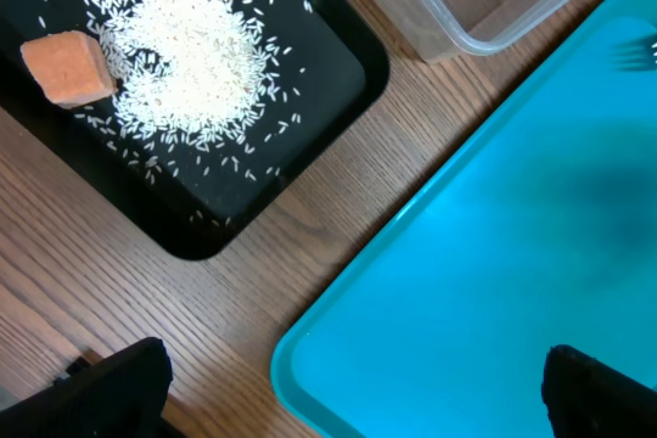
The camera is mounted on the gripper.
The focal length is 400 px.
1. Are my fingertips within 440 millimeters of the black tray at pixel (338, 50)? Format: JSON
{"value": true}
2. Should the hand be moved left or right to match up with the orange cube? Format: JSON
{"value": "left"}
3. If the gripper moves 100 millimeters in the direction it points, is it still short of the orange cube, or not? Format: JSON
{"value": true}
